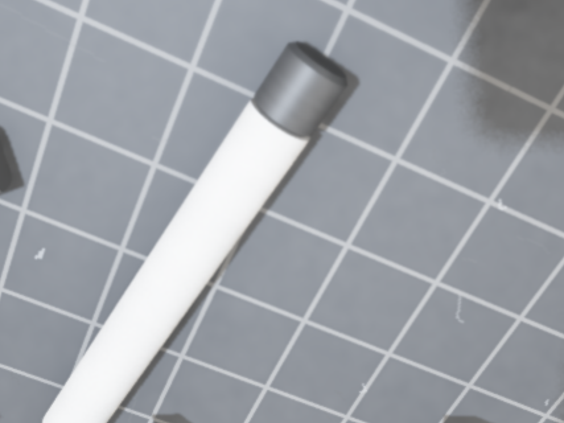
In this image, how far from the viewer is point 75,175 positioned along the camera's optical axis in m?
0.127

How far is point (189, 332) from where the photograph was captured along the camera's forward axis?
0.143m

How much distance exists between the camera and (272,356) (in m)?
0.145

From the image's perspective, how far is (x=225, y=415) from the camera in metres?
0.154

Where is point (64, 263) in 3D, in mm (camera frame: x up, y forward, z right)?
(-11, 137, -47)

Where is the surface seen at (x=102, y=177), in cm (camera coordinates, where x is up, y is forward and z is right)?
(0.7, 12.7, -3.6)

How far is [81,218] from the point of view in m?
0.131

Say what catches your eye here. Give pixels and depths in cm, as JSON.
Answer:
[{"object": "marker", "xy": [192, 247], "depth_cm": 11.9}]

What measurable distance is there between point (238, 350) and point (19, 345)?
51 mm

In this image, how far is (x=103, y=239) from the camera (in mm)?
133

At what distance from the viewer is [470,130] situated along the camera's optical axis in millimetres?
119

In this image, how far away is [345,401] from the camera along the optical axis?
150 mm
